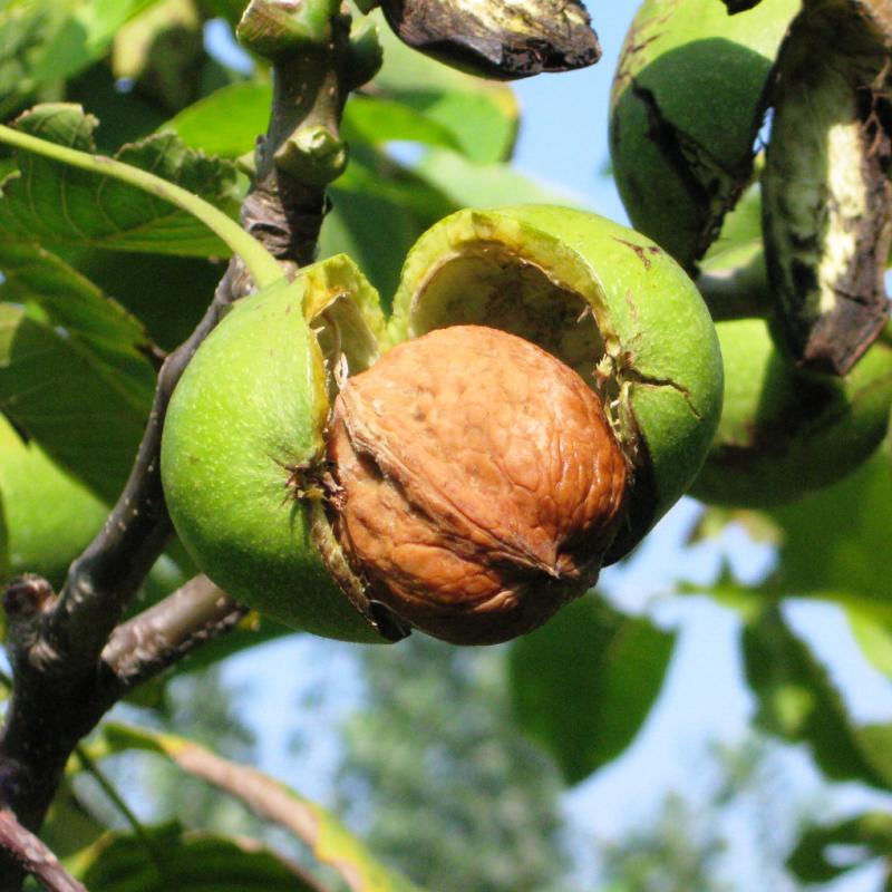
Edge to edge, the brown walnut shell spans 34 millimetres.
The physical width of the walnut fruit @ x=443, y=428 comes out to 67 millimetres.
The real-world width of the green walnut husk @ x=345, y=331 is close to 67 millimetres.
